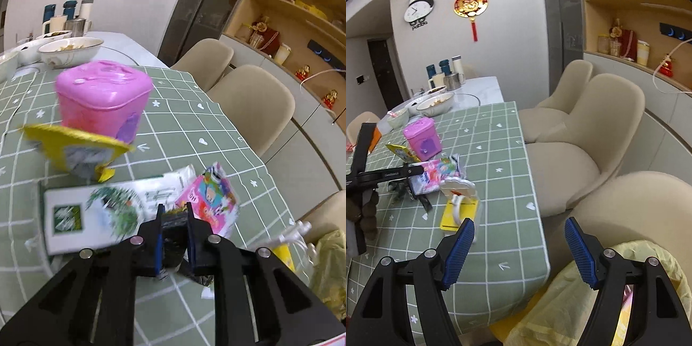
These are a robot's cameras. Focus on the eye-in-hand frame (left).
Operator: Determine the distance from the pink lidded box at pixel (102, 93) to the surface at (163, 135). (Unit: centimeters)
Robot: 13.5 cm.
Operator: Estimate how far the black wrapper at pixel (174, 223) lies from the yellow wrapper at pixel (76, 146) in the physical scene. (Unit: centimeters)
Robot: 7.2 cm.
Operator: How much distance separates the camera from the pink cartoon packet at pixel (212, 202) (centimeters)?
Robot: 15.6 cm.
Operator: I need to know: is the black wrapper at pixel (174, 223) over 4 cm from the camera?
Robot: Yes.
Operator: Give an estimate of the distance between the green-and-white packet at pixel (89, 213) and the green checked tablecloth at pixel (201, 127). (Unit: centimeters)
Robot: 22.5 cm.
